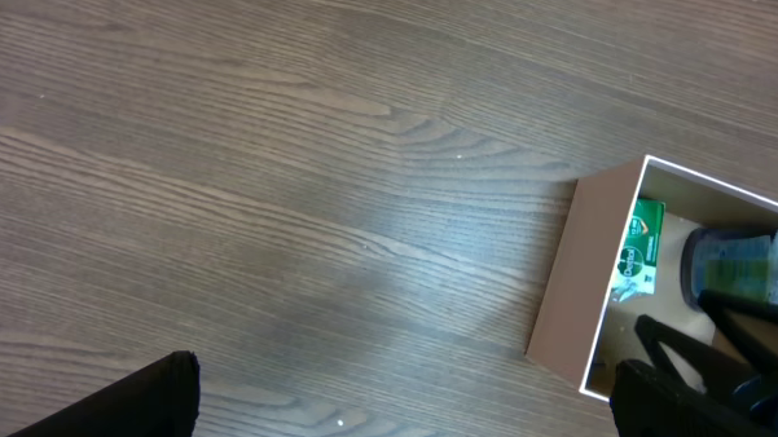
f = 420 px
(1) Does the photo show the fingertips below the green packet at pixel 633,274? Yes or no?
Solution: Yes.
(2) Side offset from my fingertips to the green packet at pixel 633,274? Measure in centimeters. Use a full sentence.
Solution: In the left-right direction, the green packet at pixel 633,274 is displaced from the claw by 20.8 cm to the right.
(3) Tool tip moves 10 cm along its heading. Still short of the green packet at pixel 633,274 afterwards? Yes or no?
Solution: yes
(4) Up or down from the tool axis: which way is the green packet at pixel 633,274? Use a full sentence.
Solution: In the end effector's frame, pointing straight at the green packet at pixel 633,274 requires the gripper to move down.
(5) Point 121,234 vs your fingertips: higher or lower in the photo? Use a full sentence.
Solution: In the photo, point 121,234 appears higher than the fingertips.
